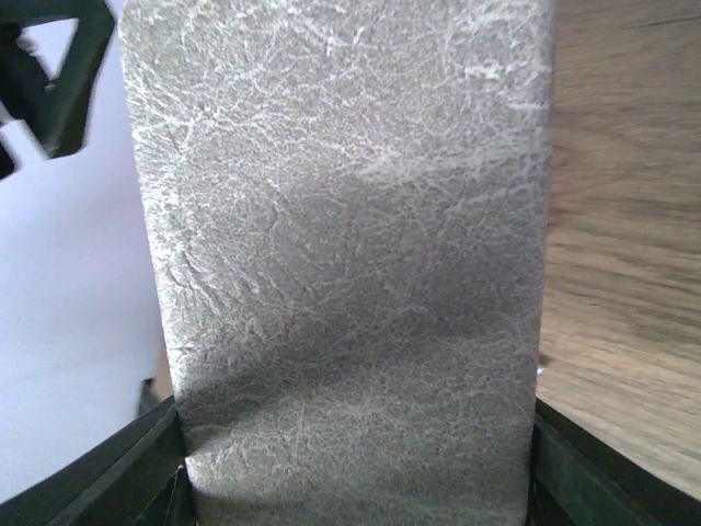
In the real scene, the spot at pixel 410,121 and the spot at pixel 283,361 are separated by 4.6 cm, point to point.
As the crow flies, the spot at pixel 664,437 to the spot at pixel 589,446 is 16.4 cm.
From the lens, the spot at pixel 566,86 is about 24.2 cm away.
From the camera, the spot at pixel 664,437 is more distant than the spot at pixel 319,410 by 11.1 cm.
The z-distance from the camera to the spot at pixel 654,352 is 19.5 cm.
